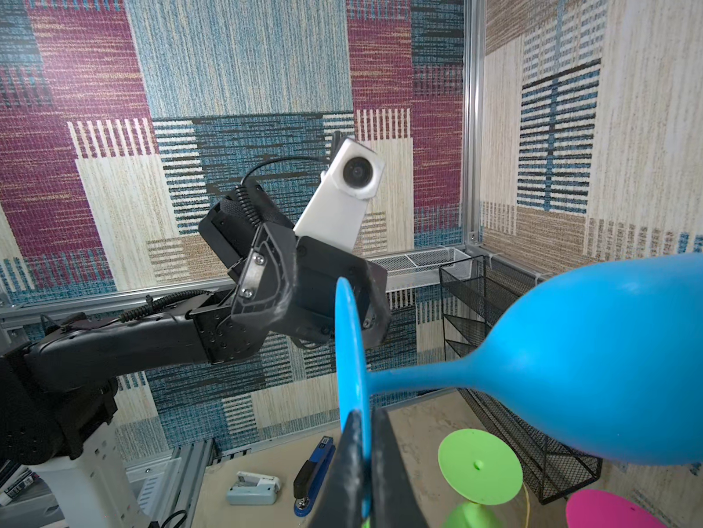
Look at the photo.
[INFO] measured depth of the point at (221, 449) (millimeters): 814
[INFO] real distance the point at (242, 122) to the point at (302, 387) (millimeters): 624
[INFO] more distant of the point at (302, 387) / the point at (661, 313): point at (302, 387)
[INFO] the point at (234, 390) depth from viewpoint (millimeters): 778
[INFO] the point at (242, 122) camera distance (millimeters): 617
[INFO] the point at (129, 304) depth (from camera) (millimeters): 645
